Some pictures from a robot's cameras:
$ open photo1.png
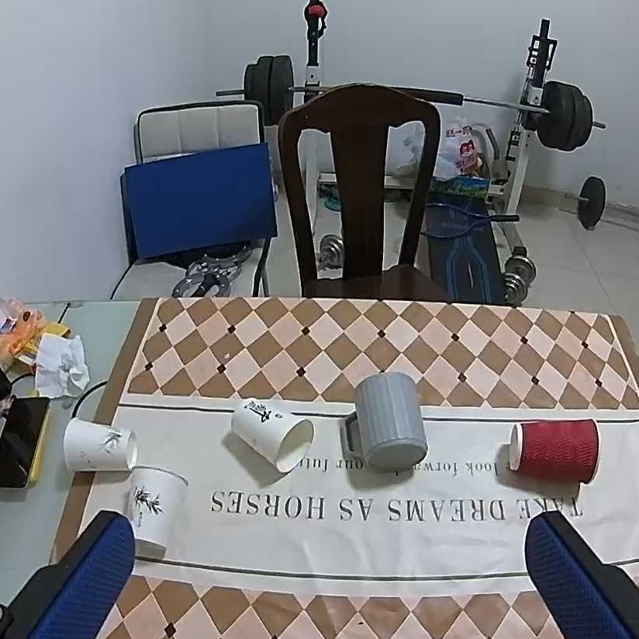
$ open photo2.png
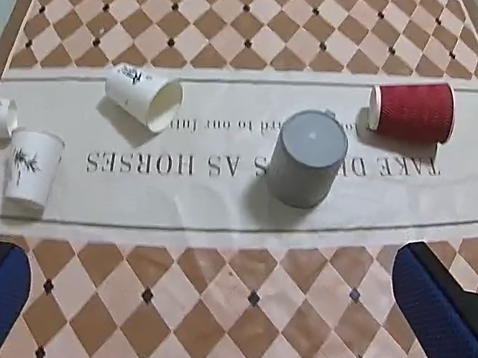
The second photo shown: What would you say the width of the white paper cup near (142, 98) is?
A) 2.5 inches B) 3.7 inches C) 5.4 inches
A
